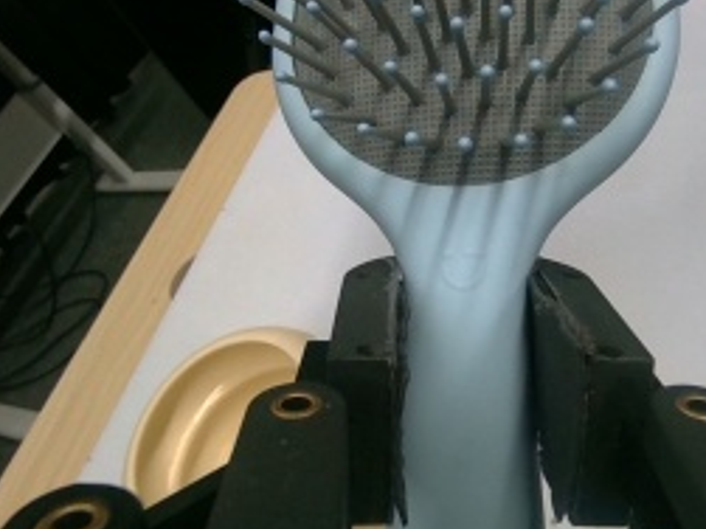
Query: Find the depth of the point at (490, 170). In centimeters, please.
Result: approximately 8.0 centimeters
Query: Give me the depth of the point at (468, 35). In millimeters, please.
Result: approximately 79 millimeters
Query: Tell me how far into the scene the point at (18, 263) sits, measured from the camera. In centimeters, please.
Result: approximately 197.3 centimeters
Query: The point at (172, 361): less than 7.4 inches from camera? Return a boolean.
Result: false
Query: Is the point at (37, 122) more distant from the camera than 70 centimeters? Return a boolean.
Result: true
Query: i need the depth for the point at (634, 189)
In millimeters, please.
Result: approximately 337 millimeters
